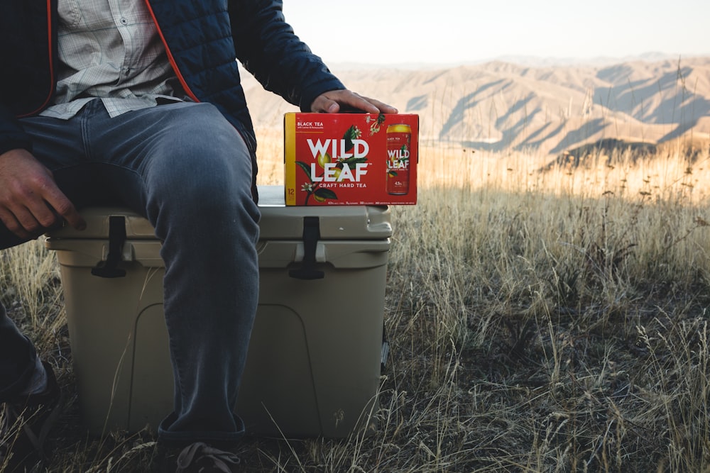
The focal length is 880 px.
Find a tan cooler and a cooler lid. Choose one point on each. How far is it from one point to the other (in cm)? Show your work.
Tan cooler: at (287, 331), depth ≈ 157.4 cm
Cooler lid: at (268, 223), depth ≈ 151.6 cm
Offset in the image plane ≈ 19.4 cm
Depth offset = 157.4 - 151.6 = 5.8 cm
Total distance = √(offset in the image plane² + depth offset²) = √(19.4² + 5.8²) = 20.2 cm
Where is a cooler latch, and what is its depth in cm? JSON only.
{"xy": [309, 251], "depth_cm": 151.4}
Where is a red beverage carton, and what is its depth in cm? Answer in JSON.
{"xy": [351, 158], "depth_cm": 155.7}
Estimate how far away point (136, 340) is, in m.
1.560
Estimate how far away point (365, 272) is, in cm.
155.4
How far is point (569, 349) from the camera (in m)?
2.022
